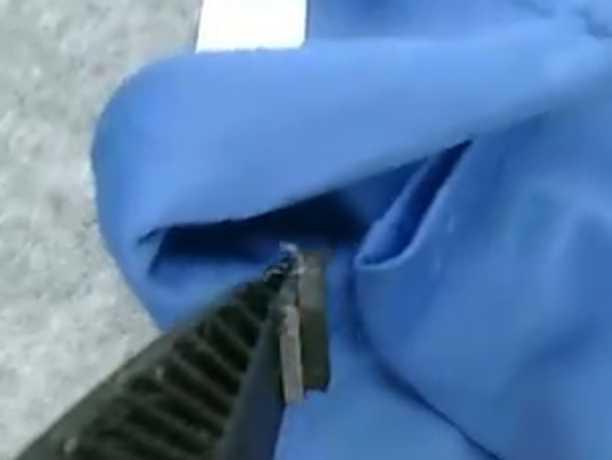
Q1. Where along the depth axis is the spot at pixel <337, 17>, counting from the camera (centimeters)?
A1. The spot at pixel <337, 17> is at a depth of 16.6cm.

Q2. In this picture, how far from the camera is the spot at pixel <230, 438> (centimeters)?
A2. Relative to the camera, the spot at pixel <230, 438> sits at a depth of 10.0cm.

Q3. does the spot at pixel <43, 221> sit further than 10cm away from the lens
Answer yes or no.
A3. yes

